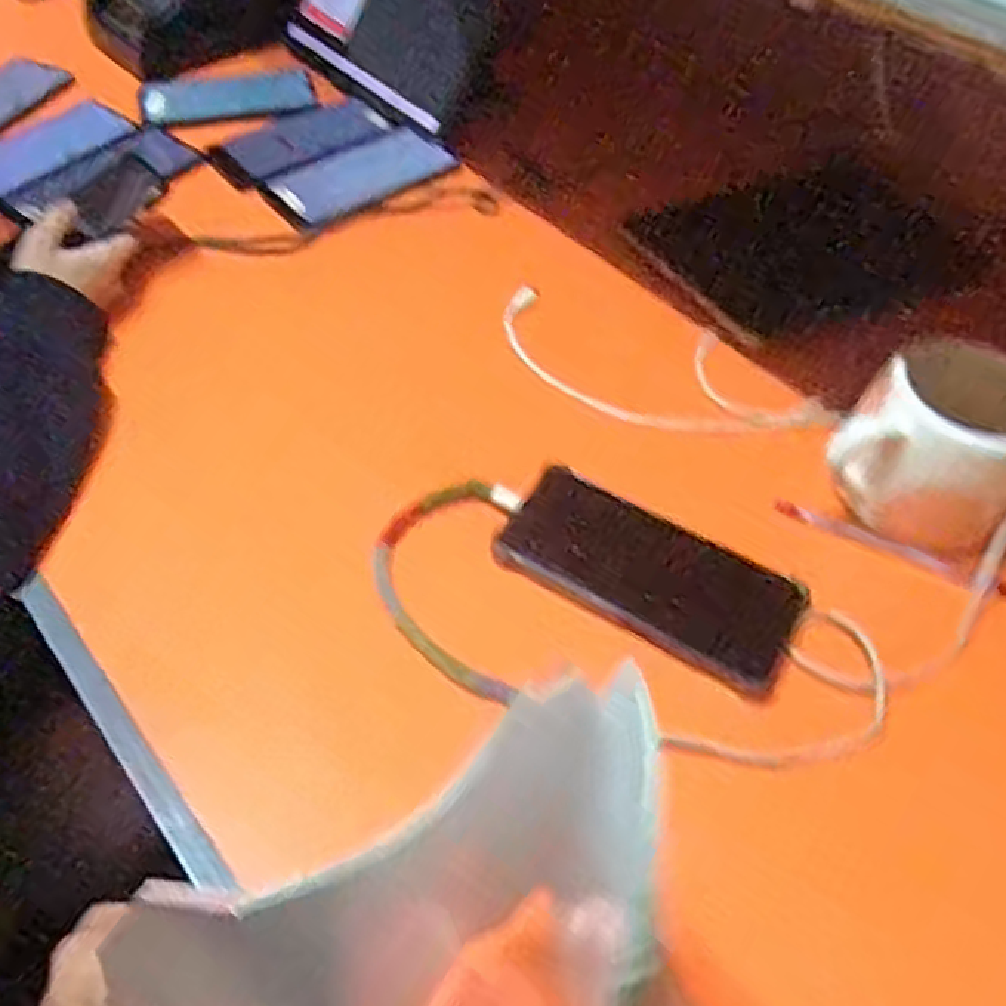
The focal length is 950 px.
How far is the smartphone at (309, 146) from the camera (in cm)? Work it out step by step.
Edge pixels: (220, 172), (372, 109)
Real span across the view ≈ 14.7 cm
Span in the image = √((372 - 220)² + (172 - 109)²) = 165 px
Depth = focal length · real span / span in the image = 950 · 14.7 / 165 = 84.6 cm
